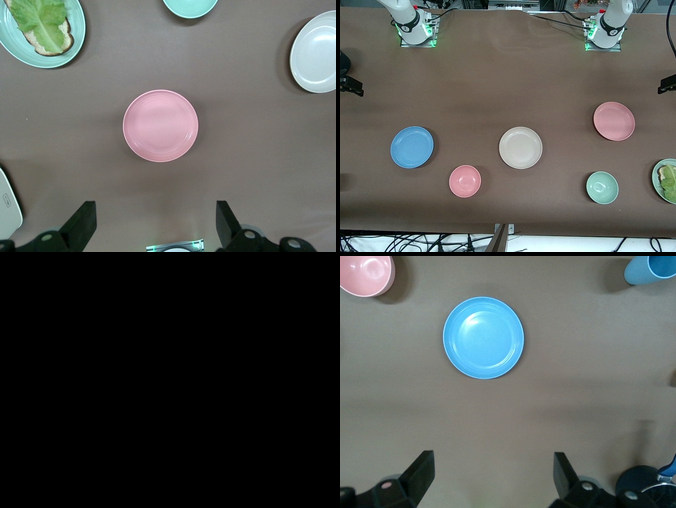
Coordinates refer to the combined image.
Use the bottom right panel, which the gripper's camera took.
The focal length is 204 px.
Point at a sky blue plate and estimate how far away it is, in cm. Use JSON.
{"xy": [482, 337], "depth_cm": 51.7}
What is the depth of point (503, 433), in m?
0.583
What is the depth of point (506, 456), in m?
0.600
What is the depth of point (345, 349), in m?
0.526
